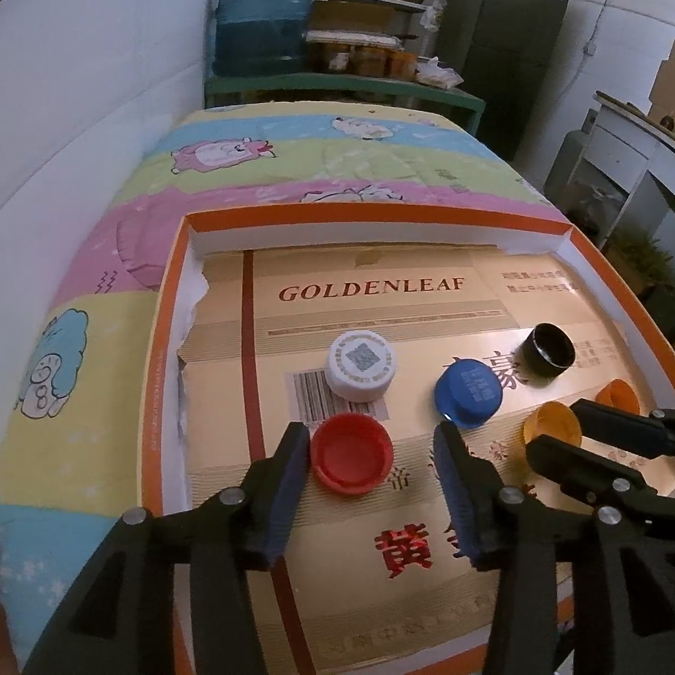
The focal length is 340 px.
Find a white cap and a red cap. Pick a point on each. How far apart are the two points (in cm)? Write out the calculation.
White cap: pixel (361, 371), depth: about 13.6 cm
Red cap: pixel (351, 451), depth: about 12.2 cm
Offset in the image plane: about 2.9 cm
Depth offset = 13.6 - 12.2 = 1.4 cm
Total distance = sqrt(offset in the image plane^2 + depth offset^2) = sqrt(2.9^2 + 1.4^2) = 3.2 cm
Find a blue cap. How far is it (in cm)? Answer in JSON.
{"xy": [468, 391], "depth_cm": 14.0}
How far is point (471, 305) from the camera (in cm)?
19.5
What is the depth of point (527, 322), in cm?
19.6
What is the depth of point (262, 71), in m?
0.638
